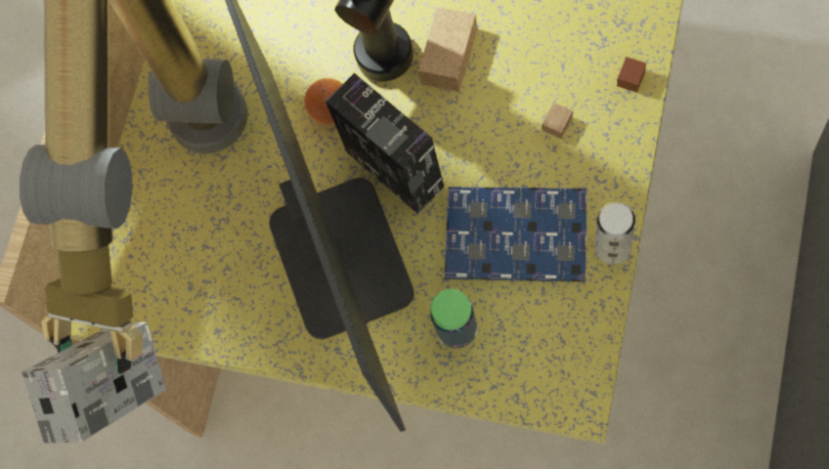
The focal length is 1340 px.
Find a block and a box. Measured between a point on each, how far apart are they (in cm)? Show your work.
Block: at (557, 120), depth: about 202.8 cm
Box: at (448, 49), depth: about 205.8 cm
Difference in the image plane: about 19.9 cm
Depth difference = 205.8 - 202.8 = 3.0 cm
Distance = sqrt(difference in the image plane^2 + depth difference^2) = sqrt(19.9^2 + 3.0^2) = 20.1 cm
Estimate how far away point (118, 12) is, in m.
1.749
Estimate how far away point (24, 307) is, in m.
1.895
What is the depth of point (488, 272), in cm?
197.5
